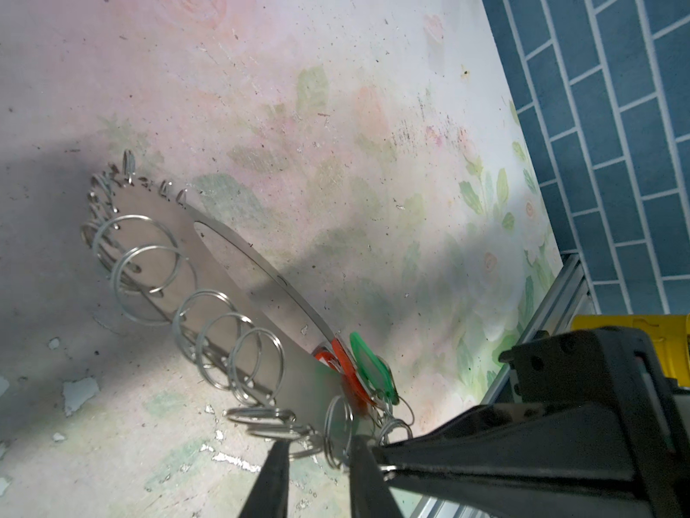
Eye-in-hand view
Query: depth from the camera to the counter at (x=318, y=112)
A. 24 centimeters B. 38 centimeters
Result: A.
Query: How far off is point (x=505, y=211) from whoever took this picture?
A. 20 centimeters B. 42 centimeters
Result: B.
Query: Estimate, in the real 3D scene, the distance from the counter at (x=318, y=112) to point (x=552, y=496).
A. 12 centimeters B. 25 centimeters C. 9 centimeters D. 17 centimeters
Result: B.
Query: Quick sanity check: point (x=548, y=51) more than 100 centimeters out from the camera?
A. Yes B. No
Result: B.
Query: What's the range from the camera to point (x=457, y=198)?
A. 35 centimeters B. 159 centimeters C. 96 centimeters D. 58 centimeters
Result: A.
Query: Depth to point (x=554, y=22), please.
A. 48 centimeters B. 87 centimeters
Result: A.
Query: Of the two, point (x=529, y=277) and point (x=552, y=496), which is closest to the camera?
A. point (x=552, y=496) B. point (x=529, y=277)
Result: A.
